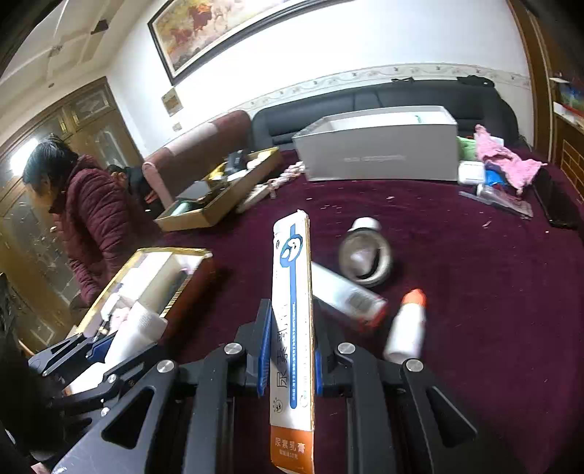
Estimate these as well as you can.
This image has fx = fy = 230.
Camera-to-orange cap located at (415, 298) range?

About 17.1 centimeters.

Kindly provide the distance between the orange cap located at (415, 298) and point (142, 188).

About 166.4 centimeters.

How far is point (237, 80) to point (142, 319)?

About 205.0 centimeters.

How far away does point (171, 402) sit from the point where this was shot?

About 5.2 centimeters.

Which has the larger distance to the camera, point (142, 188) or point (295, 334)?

Point (142, 188).

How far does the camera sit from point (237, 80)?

About 149.9 centimeters.

